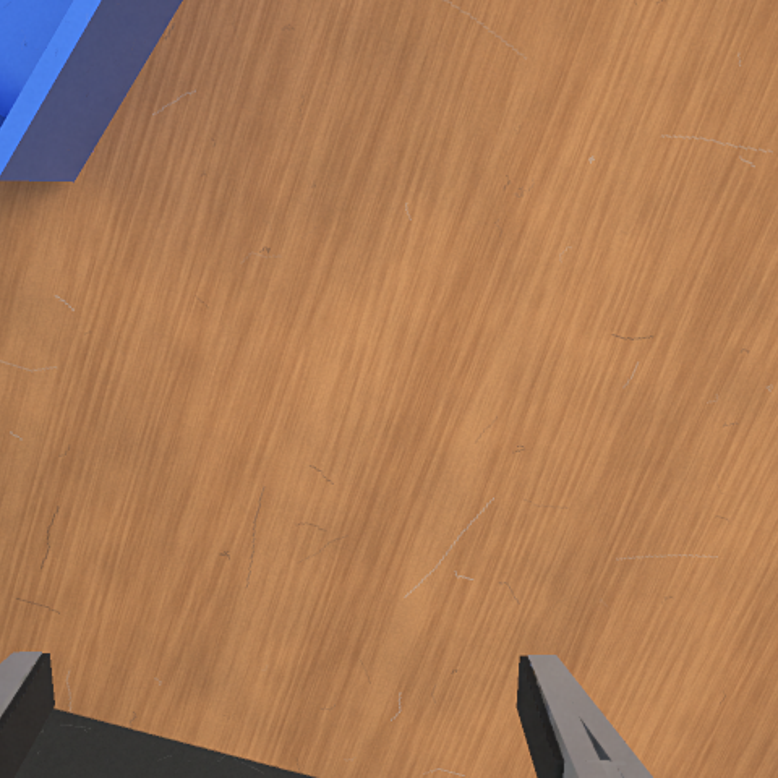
Q1. Along the gripper's pointing direction, how far is the fingertip plane from point (760, 435)?
A1. ~15.3 cm

Q2. Along the gripper's pointing direction, how far is the fingertip plane from point (337, 237)?
A2. ~14.8 cm

Q3. Should the jaws be shifted right to match up with point (760, 435)?
A3. Yes

Q4. What is the lateral distance, with direction, from the gripper tips to point (337, 237)?
A4. Right by 0.5 cm

Q5. Identify whether the end effector should move up or down in the wrist image to point at point (337, 237).
A5. Up

